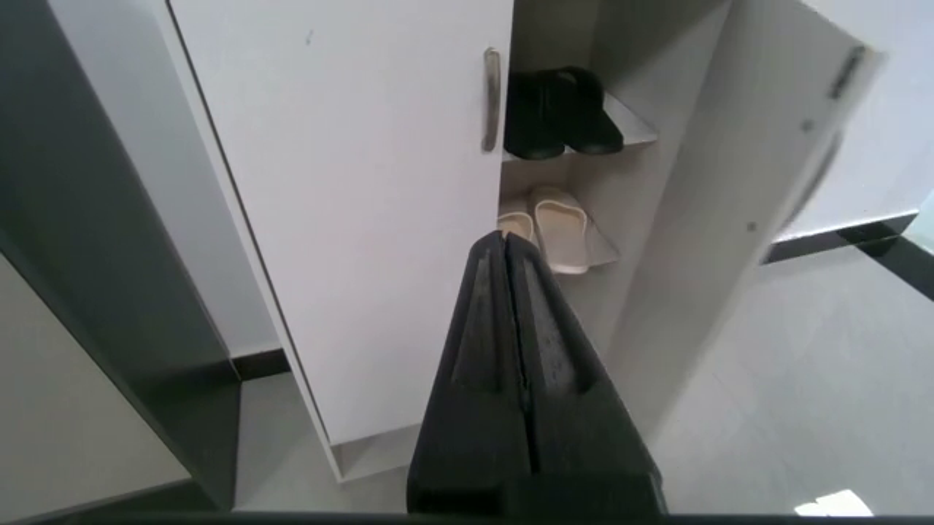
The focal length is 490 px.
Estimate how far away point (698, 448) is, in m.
0.90
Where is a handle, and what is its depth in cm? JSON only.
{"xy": [491, 56], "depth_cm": 38.4}
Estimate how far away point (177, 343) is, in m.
0.70
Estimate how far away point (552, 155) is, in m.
0.55
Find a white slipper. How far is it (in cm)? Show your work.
Pixel: (559, 216)
Opposite edges: (539, 236), (587, 223)
Size in pixels = sqrt((587 - 539)^2 + (236 - 223)^2) = 50 px
True size: about 8.2 cm
Distance from the camera = focal length * true size / size in pixels = 490 * 8.2 / 50 = 80.4 cm
